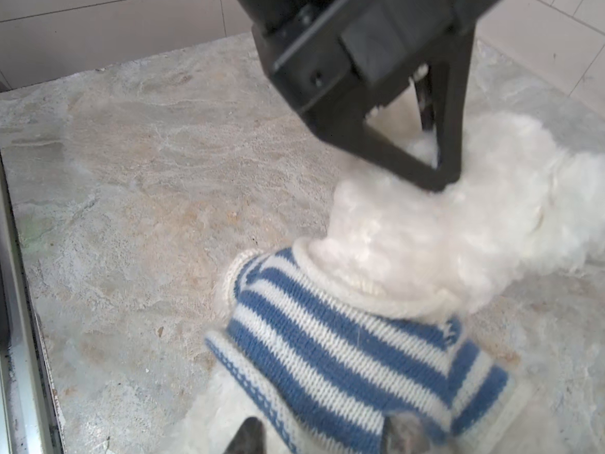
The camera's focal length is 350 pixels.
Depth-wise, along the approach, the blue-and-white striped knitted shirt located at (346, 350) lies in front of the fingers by 0.05 meters.
